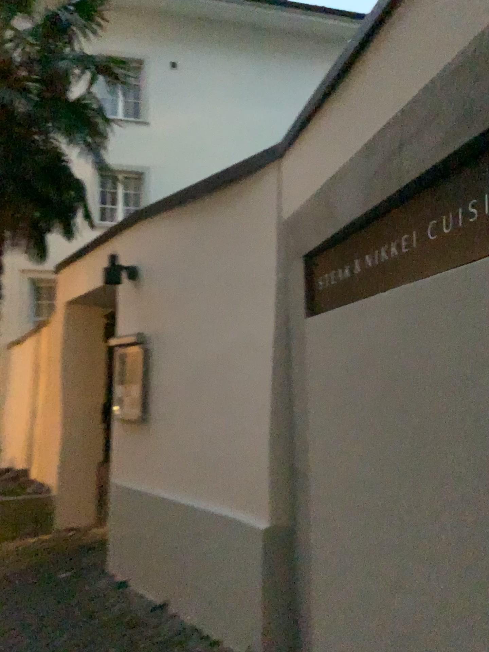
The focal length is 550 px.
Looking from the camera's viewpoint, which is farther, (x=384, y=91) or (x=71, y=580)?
(x=71, y=580)

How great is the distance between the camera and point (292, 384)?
2.60 m

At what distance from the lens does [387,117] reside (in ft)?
5.59

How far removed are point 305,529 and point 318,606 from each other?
298 mm

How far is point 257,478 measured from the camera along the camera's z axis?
2.66 metres

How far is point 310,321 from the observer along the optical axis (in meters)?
2.36

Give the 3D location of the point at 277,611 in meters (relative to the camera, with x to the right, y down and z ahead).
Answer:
(0.16, 1.35, 2.51)

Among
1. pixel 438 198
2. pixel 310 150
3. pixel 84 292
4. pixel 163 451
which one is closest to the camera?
pixel 438 198

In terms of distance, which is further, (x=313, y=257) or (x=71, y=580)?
(x=71, y=580)

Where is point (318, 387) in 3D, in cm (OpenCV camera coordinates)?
(31, 28, 225)

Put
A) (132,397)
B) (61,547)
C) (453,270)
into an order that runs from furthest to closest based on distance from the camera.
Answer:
1. (61,547)
2. (132,397)
3. (453,270)

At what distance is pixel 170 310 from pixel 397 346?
6.79ft

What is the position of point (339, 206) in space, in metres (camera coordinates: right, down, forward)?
(0.37, -0.43, 2.10)

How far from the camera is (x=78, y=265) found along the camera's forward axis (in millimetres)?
4898

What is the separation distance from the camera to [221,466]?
2898mm

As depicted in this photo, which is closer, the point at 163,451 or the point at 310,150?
the point at 310,150

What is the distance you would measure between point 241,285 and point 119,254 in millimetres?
1518

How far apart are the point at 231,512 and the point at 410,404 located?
1.53 metres

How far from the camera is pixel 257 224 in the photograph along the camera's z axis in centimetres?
291

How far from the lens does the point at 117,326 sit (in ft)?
12.9

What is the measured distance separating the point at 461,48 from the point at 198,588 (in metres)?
2.72

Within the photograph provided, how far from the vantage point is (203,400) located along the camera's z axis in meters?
3.10

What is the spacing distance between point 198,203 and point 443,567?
2516mm
